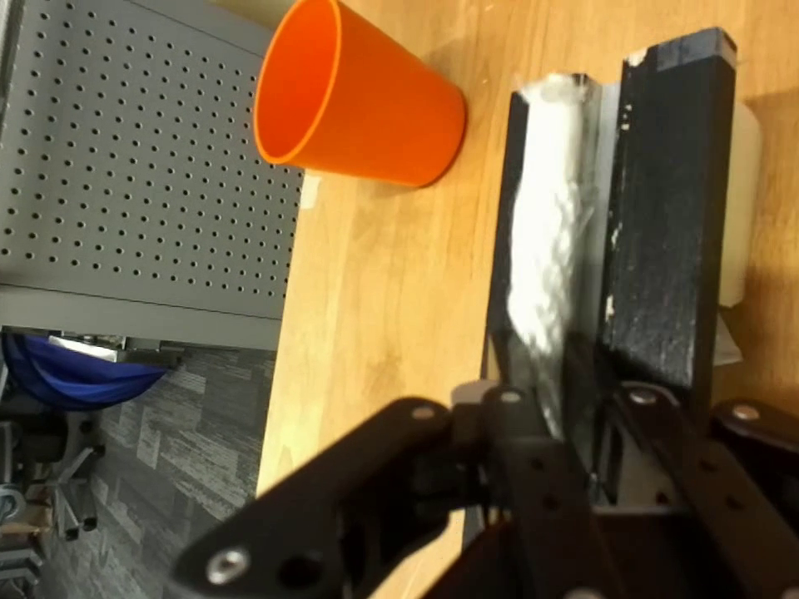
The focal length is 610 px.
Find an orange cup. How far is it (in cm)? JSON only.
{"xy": [357, 115], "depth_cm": 26.1}
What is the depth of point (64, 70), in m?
0.81
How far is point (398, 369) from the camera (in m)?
0.32
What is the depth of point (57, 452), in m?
3.85
